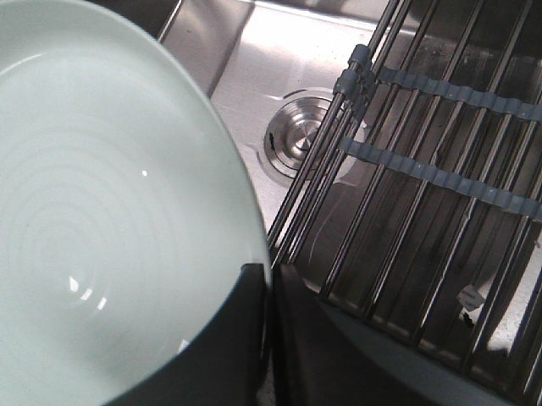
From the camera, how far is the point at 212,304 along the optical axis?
131 millimetres

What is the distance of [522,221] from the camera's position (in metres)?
0.296

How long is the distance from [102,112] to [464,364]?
0.284m

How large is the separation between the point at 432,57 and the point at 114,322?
448 millimetres

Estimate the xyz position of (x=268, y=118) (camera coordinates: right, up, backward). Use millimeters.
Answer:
(-2, 89, -518)

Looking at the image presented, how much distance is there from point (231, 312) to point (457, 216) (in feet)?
1.281

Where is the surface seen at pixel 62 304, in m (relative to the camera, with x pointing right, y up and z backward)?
(-0.074, -0.041, -0.151)

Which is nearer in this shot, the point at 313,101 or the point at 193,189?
the point at 193,189

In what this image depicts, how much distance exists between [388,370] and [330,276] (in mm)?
107

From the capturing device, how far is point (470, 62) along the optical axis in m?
0.451

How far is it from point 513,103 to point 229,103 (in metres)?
0.331

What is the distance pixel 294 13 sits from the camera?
0.550m

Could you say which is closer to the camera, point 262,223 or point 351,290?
point 262,223

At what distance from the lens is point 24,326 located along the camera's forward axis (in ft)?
0.506

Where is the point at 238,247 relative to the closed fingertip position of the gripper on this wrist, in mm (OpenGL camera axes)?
(-10, 12, -9)

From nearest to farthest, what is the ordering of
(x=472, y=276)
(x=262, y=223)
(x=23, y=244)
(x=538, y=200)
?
1. (x=262, y=223)
2. (x=23, y=244)
3. (x=538, y=200)
4. (x=472, y=276)

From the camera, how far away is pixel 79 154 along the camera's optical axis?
15.1 cm

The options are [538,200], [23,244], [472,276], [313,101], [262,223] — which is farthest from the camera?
[313,101]

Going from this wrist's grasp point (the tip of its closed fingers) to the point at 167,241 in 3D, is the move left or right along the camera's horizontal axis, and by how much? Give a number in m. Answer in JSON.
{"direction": "left", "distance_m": 0.034}

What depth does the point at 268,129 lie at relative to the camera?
51.3 centimetres

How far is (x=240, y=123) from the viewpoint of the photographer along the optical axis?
52.9 cm

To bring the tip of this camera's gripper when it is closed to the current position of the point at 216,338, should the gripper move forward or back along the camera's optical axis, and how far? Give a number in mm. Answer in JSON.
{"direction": "back", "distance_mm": 43}

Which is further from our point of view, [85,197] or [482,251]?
[482,251]

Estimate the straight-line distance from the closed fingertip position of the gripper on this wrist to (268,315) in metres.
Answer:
0.014

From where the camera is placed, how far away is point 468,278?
406 millimetres

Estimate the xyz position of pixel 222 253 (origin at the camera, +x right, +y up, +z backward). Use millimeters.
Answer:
(-15, -20, -131)

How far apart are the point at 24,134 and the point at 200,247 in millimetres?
84
